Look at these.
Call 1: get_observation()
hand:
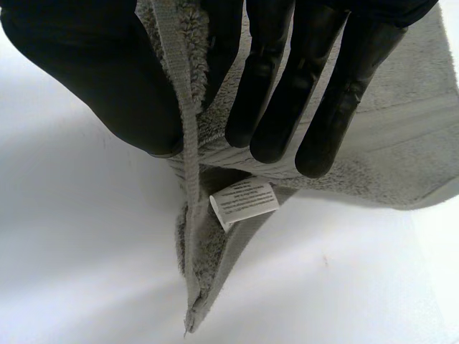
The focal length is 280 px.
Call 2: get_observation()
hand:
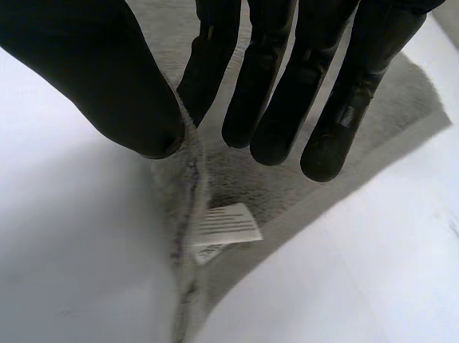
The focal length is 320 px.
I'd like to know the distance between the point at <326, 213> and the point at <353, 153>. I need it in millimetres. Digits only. 76
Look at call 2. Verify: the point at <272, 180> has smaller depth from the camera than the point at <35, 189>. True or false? false
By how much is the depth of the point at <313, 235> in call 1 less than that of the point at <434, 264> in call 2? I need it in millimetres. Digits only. 44
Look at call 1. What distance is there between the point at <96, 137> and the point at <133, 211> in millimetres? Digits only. 54
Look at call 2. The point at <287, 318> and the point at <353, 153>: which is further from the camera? point at <353, 153>
